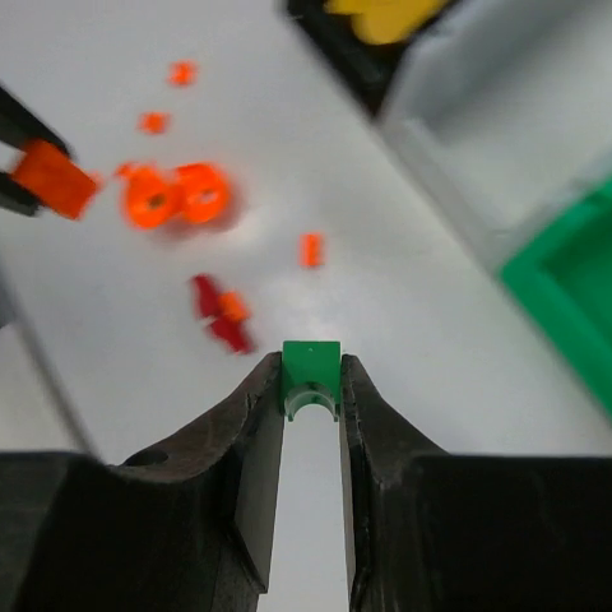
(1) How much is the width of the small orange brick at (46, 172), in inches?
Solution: 0.6 in
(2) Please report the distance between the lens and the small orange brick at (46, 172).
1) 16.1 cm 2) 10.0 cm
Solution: 1)
